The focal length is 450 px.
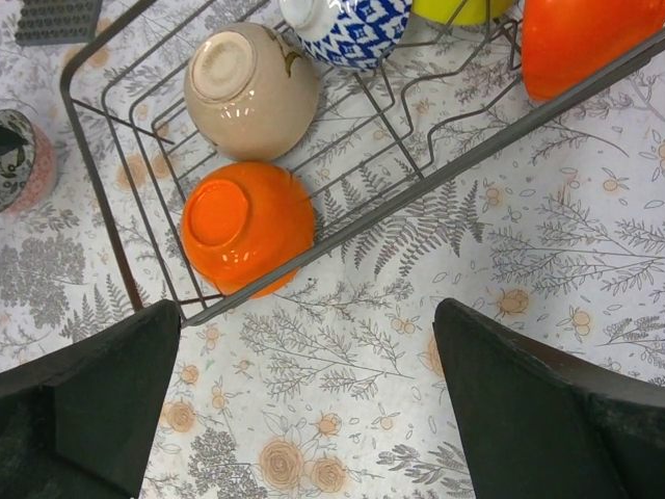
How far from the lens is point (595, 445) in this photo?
0.068 m

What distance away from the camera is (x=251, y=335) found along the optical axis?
0.397 meters

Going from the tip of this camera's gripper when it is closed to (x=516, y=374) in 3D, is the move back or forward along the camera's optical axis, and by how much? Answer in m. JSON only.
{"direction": "back", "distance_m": 0.056}

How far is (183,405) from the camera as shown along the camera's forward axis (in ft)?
1.336

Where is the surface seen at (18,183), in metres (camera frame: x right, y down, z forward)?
(-0.350, -0.074, 0.478)

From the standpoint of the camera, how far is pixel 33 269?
1.614 feet

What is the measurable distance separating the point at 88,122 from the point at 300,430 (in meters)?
0.412

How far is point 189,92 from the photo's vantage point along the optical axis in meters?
0.353

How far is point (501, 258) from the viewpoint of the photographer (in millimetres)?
344

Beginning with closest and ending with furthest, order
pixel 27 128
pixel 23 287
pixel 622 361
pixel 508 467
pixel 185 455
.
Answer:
pixel 508 467 → pixel 622 361 → pixel 185 455 → pixel 27 128 → pixel 23 287

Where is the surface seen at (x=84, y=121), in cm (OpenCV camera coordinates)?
(-28.6, -14.8, 50.2)

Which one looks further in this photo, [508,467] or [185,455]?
[185,455]

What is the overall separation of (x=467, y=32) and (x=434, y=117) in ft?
0.250

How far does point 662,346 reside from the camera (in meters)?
0.305

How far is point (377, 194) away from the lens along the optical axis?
38.1cm

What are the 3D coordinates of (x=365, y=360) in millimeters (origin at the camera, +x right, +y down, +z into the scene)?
(26, 89, 363)

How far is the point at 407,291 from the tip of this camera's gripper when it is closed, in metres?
0.224

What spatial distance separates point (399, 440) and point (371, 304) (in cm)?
10.7

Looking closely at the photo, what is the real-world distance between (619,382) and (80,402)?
10.0 centimetres

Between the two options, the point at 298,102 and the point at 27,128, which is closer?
the point at 298,102

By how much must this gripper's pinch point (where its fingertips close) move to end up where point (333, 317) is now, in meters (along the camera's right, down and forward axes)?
(0.009, 0.037, 0.228)

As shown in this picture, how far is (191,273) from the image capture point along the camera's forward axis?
413 mm

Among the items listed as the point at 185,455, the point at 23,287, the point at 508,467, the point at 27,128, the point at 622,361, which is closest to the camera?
the point at 508,467

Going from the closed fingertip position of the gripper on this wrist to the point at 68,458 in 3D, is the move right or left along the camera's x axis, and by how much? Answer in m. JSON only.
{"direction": "left", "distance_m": 0.040}

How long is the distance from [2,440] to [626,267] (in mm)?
359

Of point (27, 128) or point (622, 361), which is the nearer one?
point (622, 361)

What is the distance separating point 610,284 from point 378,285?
0.163 meters
